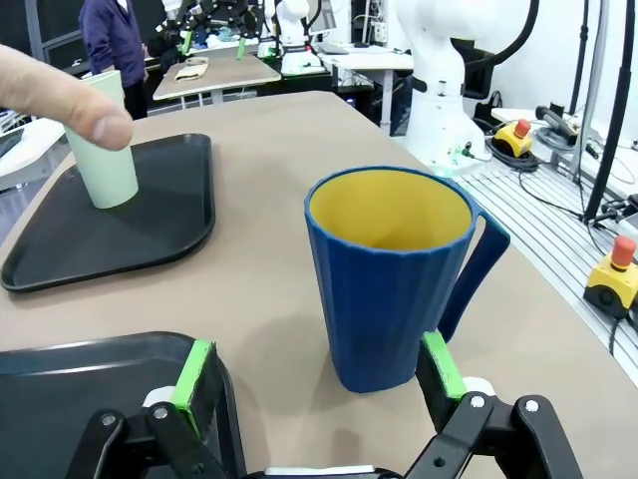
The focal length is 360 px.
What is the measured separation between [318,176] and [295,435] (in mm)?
319

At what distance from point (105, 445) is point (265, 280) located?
220 mm

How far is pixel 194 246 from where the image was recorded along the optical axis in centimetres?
32.0

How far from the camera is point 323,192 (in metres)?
0.173

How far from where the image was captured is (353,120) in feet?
2.043

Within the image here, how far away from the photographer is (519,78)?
8.060 feet

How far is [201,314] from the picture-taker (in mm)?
262

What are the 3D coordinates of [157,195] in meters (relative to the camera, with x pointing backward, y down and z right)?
(-0.411, -0.062, -0.198)

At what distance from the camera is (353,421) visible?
0.633 ft

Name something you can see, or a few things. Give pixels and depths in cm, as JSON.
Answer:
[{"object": "mug", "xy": [393, 290], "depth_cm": 14.1}]

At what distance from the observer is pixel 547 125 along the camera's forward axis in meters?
0.836

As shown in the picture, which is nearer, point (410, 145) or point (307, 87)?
point (410, 145)

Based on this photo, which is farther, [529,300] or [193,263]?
[193,263]

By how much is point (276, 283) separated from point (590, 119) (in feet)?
2.690

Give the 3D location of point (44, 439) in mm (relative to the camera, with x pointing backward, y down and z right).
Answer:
(-163, 128, -182)

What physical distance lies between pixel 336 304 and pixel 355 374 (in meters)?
0.057

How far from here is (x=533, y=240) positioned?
55.1 centimetres

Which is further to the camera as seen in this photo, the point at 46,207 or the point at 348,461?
the point at 46,207
